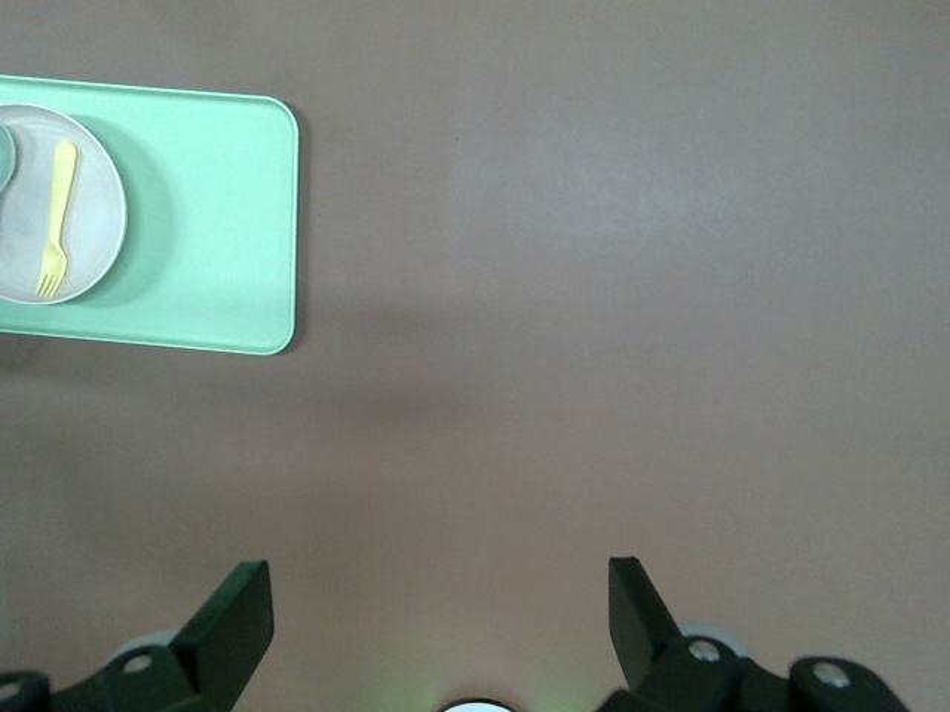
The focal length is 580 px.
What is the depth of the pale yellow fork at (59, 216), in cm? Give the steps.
Physical span ≈ 16.8 cm
Edges: (49, 299), (69, 141)
Span in the image = sqrt((69 - 49)^2 + (299 - 141)^2) = 159 px
Depth = focal length * physical span / span in the image = 580 * 16.8 / 159 = 61.3 cm
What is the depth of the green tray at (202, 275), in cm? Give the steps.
Physical span ≈ 26.8 cm
Edges: (136, 343), (156, 90)
Span in the image = sqrt((156 - 136)^2 + (343 - 90)^2) = 254 px
Depth = focal length * physical span / span in the image = 580 * 26.8 / 254 = 61.2 cm
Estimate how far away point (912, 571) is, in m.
0.644
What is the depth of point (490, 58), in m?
0.563
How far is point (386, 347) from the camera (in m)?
0.625
